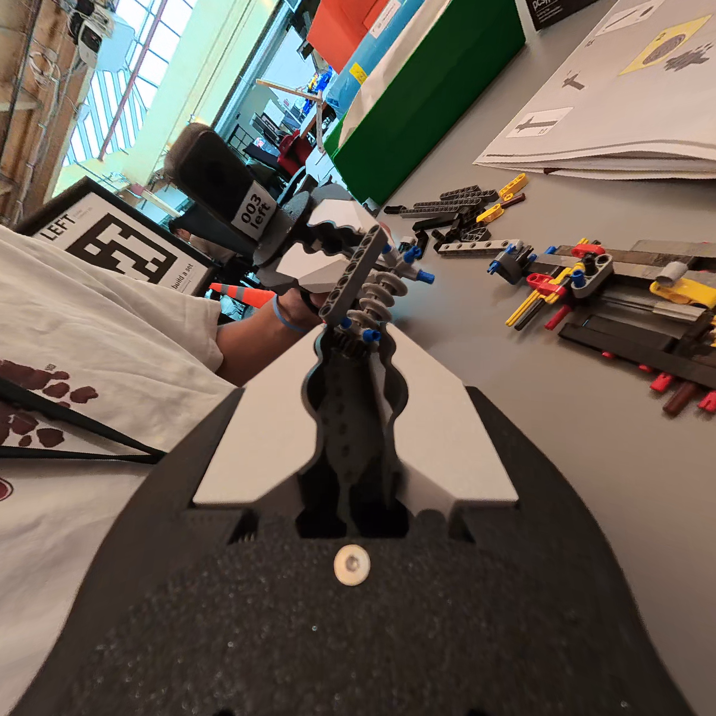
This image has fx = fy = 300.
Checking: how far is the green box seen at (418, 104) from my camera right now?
40.5 cm
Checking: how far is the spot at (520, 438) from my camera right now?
7.7 cm
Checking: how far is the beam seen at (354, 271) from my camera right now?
13.1 cm
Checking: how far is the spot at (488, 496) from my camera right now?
6.4 cm
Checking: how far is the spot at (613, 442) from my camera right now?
13.6 cm
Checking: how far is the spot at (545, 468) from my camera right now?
6.9 cm
